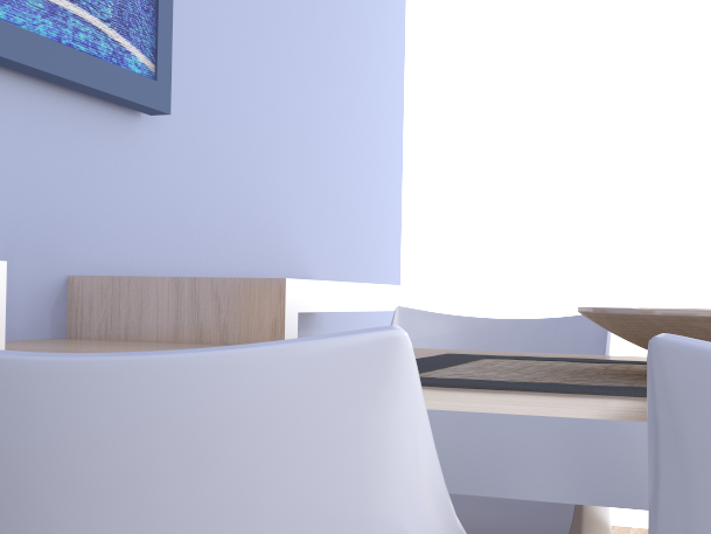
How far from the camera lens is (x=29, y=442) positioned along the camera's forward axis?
2.04 feet

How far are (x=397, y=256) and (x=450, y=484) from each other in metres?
3.19

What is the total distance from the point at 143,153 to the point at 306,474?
1.75 m

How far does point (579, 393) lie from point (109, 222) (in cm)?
136

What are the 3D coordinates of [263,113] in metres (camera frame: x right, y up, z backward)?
(-0.25, 0.42, -2.85)

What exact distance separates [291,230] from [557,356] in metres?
1.46

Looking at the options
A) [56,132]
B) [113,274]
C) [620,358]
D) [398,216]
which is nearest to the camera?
[620,358]

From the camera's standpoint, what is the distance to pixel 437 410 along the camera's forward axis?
841 millimetres

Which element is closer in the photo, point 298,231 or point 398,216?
point 298,231

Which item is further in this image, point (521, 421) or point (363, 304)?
point (363, 304)

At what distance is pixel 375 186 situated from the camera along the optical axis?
3758mm

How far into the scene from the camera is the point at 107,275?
7.00 ft

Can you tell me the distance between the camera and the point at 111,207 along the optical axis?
215 centimetres

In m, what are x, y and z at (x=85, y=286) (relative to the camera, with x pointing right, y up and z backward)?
(-0.52, -0.04, -1.99)

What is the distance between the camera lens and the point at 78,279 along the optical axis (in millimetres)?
1997

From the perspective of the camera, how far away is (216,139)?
8.49ft

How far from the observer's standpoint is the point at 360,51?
359cm

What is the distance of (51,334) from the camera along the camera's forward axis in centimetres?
196

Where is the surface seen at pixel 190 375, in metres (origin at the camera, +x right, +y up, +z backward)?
(-0.10, -0.06, -0.60)

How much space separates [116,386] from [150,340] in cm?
136

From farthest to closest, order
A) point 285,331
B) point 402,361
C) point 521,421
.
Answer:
1. point 285,331
2. point 521,421
3. point 402,361

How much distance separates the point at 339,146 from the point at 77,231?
1493mm
